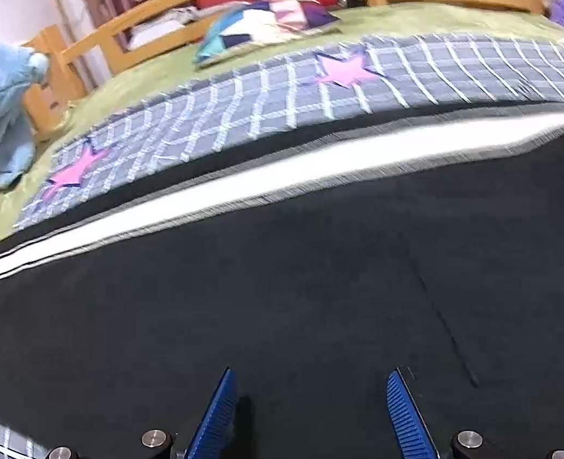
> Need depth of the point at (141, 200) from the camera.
11.9 inches.
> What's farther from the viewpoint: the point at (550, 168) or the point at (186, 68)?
The point at (186, 68).
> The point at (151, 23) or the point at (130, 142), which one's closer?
The point at (130, 142).
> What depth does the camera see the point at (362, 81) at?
16.6 inches.
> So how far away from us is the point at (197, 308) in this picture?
7.7 inches.
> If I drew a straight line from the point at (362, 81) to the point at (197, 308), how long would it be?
14.8 inches.
